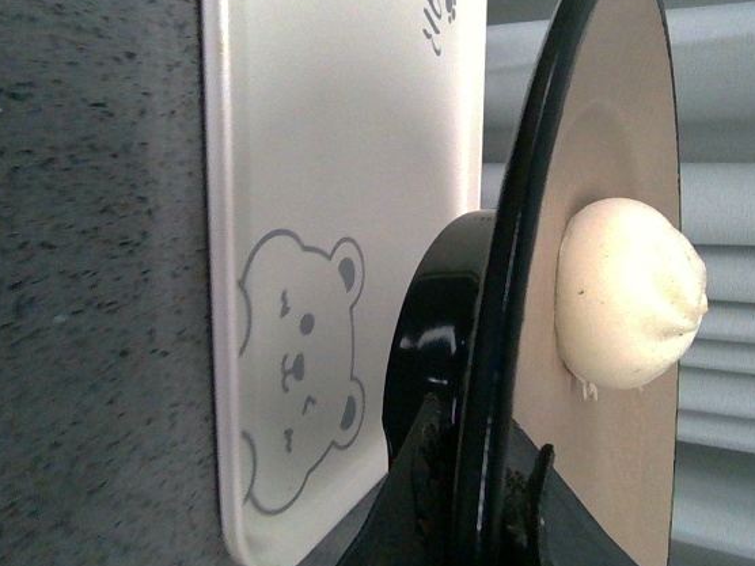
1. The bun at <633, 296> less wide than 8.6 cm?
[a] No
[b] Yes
b
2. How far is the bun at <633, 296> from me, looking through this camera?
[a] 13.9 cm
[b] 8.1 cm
a
